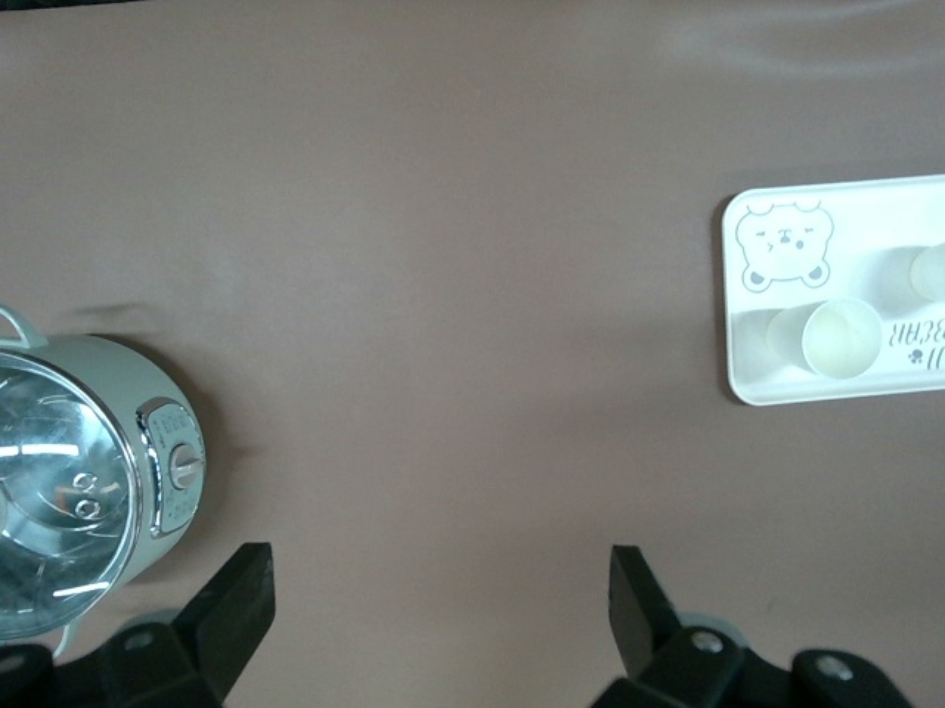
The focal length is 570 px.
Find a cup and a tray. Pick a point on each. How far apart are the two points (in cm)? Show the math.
Cup: at (843, 337), depth ~ 52.4 cm
Tray: at (770, 385), depth ~ 59.7 cm
Gap in the image plane ~ 5.7 cm
Depth gap = 59.7 - 52.4 = 7.3 cm
Total distance = sqrt(gap in the image plane**2 + depth gap**2) = sqrt(5.7**2 + 7.3**2) = 9.3 cm
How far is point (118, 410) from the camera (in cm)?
47.4
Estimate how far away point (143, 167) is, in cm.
56.7
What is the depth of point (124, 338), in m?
0.582
